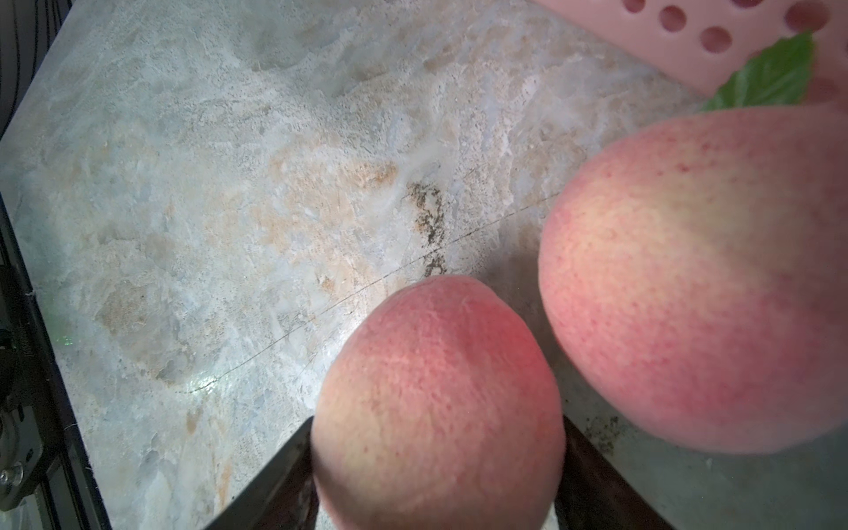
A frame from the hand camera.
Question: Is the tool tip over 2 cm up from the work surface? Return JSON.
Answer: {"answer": true}

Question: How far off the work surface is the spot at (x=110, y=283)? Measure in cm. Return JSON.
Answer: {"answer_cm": 0.0}

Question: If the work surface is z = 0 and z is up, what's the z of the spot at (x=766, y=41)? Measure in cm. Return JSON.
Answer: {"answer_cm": 3.1}

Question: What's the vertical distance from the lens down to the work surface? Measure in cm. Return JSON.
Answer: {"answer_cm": 13.2}

